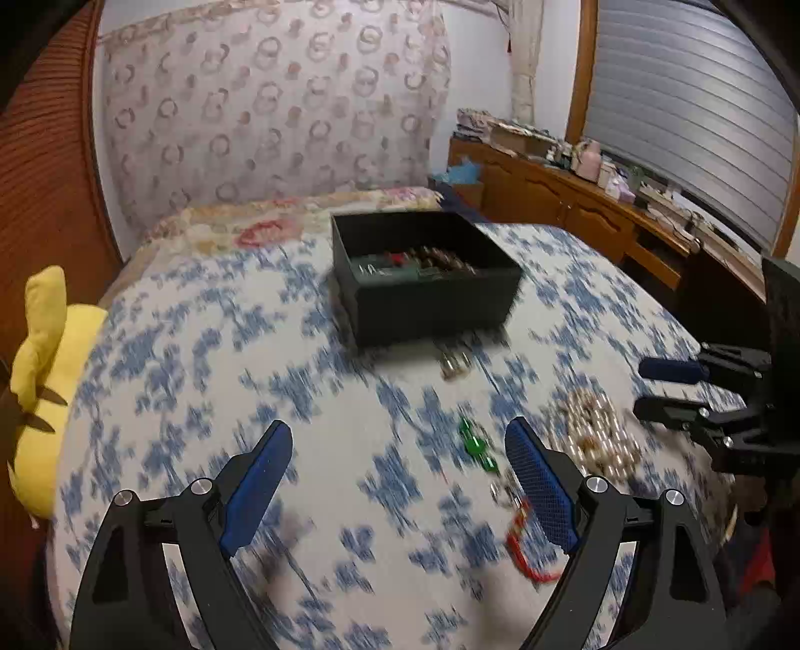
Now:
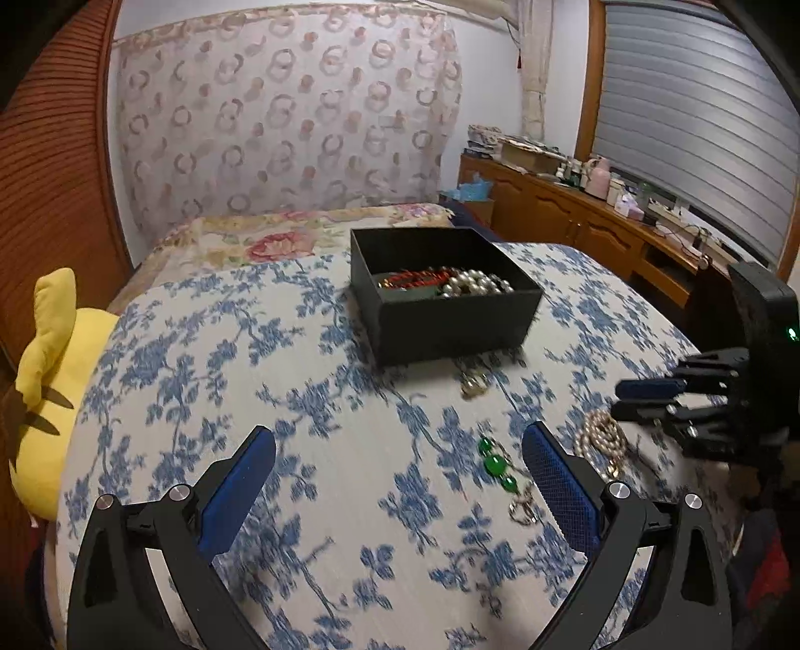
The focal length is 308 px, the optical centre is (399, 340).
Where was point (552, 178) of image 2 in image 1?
[542, 161]
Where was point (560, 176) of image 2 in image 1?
[550, 159]
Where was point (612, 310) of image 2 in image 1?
[599, 291]
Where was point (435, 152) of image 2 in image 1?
[424, 136]
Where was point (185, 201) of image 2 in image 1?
[173, 192]
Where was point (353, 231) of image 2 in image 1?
[334, 217]
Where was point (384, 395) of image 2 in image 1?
[364, 377]
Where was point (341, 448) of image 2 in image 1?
[322, 432]
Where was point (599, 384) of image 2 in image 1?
[584, 364]
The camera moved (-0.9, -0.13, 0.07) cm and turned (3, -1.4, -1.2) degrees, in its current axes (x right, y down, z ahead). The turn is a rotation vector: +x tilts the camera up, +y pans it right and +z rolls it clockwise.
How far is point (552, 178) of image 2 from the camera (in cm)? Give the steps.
In image 1: (542, 161)
Lens distortion: too large to triangulate
Depth by eye ≈ 143.7 cm
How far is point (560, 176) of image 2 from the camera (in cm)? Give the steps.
In image 1: (550, 159)
Lens distortion: too large to triangulate
Depth by eye ≈ 146.6 cm
